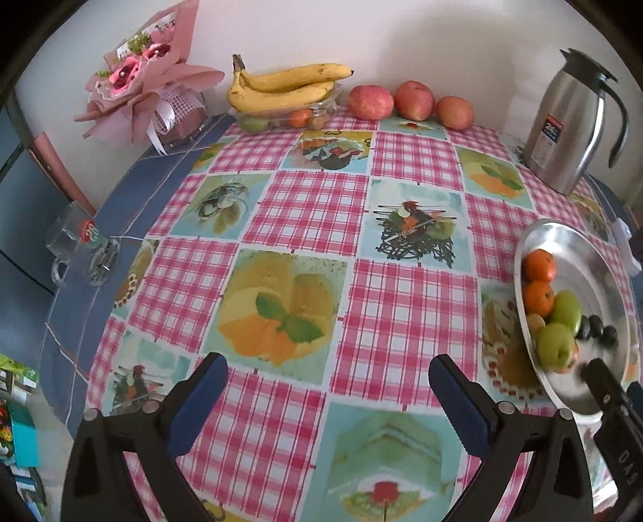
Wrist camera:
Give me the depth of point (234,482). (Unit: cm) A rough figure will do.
~14 centimetres
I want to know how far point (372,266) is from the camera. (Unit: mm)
~230 millimetres
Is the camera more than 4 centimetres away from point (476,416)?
yep
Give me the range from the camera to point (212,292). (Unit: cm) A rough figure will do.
~23 centimetres
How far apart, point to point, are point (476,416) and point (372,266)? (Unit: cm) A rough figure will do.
~18 centimetres
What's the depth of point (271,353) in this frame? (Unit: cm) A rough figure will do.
~20 centimetres
